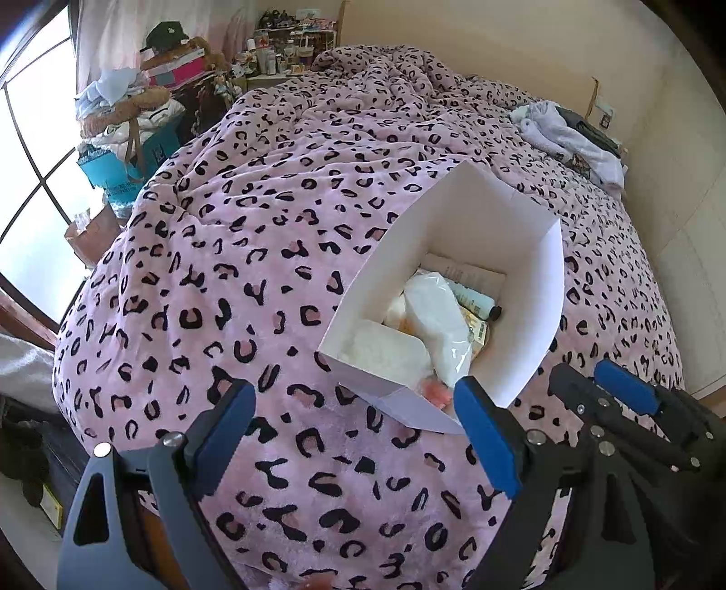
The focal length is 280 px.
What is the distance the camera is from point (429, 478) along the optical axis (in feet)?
0.87

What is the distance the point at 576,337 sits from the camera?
34.8 centimetres

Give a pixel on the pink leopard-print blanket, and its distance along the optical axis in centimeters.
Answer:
(282, 226), 39.8 centimeters

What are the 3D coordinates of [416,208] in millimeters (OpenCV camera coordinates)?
(45, -70, 193)

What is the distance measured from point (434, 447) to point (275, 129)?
755mm

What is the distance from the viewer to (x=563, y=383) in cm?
11.8

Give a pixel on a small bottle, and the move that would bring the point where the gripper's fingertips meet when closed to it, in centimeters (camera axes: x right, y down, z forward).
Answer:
(477, 301), offset (12.7, -3.7, 14.1)

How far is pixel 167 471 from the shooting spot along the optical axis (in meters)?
0.05

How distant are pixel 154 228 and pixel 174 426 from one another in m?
0.34

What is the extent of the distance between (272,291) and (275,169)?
0.28m

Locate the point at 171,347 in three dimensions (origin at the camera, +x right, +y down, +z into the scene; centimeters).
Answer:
(-24.3, 5.7, 30.9)

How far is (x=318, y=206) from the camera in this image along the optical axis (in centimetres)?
44.0

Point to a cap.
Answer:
[165, 36]

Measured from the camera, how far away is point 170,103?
2.119ft

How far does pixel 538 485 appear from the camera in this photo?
5.1cm

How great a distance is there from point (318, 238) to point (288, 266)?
6.7 cm

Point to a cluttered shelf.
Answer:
[282, 41]

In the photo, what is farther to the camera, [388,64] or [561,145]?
[388,64]

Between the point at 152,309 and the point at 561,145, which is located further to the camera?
the point at 561,145

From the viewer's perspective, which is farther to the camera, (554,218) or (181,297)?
(181,297)

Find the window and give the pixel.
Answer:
[32,150]

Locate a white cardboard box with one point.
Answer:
(458,218)

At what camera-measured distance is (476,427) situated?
0.298ft
